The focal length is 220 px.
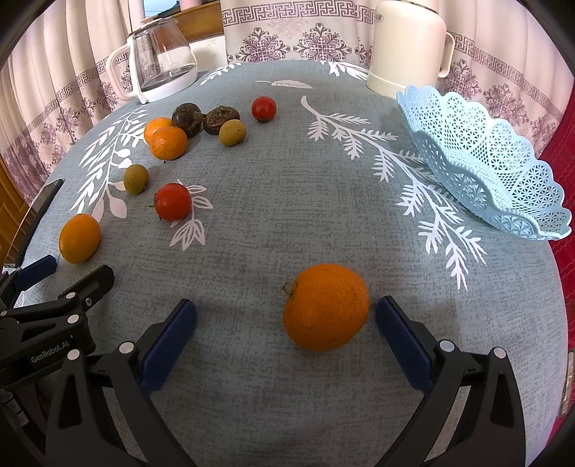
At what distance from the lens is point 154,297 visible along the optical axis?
0.113 m

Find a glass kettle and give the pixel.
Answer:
[158,68]

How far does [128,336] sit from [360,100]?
0.352 meters

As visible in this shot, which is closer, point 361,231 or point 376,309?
point 376,309

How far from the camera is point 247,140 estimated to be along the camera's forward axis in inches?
7.89

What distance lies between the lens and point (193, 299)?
11.2 cm

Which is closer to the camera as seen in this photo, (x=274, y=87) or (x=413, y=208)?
(x=413, y=208)

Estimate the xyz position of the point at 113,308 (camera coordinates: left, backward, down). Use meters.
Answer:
(0.113, -0.107, 0.047)

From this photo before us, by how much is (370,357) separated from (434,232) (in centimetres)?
9.5

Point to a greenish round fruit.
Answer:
(136, 179)

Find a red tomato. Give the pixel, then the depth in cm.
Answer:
(173, 201), 13.5 cm

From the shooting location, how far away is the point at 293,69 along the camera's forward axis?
0.347m

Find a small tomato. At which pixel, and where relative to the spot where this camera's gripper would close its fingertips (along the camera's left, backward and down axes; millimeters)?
(263, 108), offset (24, -78, -174)

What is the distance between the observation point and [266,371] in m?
0.089

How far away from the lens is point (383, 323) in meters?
0.093

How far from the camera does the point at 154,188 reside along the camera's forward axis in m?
0.172

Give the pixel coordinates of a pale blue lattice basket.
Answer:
(503,187)

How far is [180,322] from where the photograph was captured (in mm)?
87

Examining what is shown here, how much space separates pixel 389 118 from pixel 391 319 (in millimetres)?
240

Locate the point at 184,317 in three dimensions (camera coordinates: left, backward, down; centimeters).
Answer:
(4.8, -9.1, 3.8)

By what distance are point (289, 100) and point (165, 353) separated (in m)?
0.291

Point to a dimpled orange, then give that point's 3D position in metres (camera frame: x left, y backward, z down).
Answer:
(326,307), at (-0.015, -0.079, 0.027)

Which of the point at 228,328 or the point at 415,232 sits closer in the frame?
the point at 228,328
